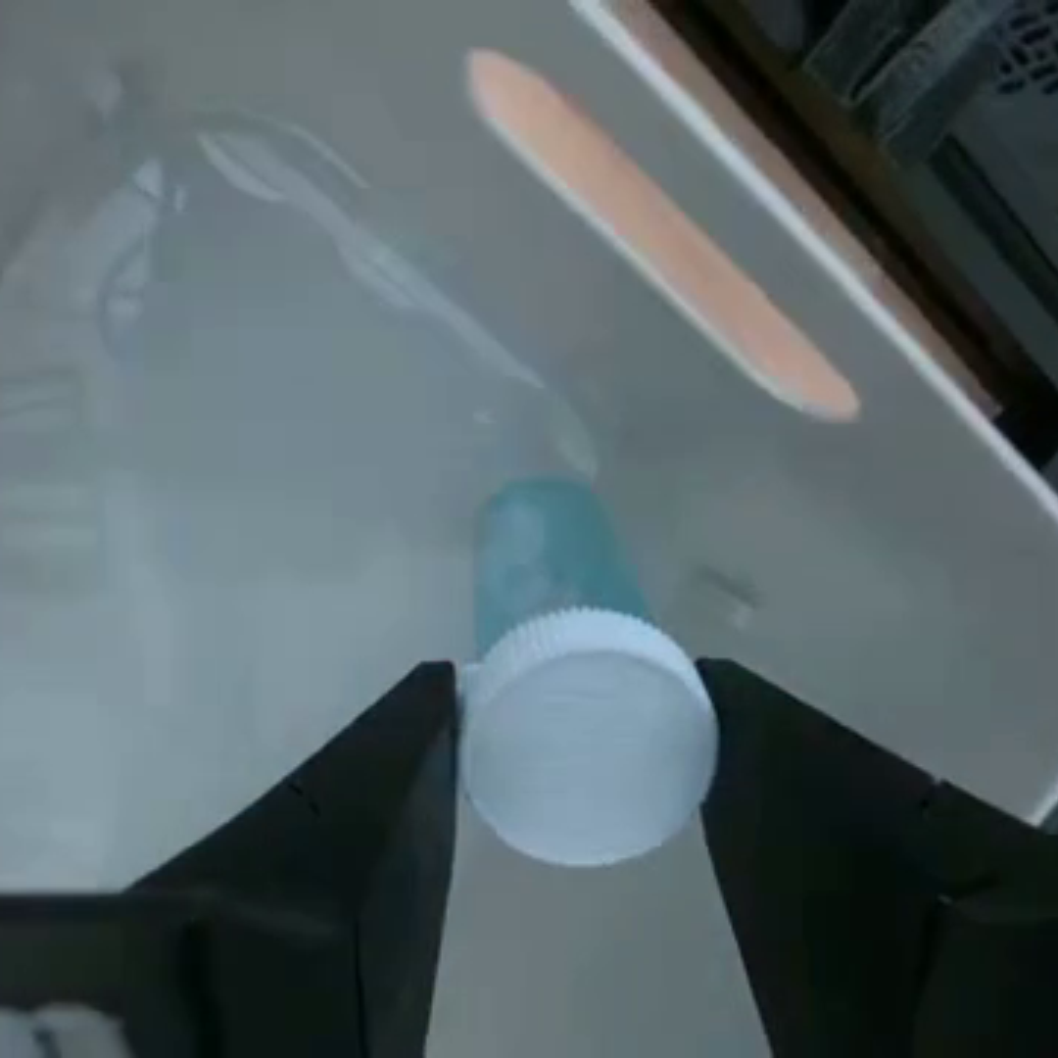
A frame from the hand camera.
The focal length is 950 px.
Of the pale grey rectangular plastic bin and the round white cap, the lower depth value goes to the round white cap.
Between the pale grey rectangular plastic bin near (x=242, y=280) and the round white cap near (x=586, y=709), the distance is 9 cm.
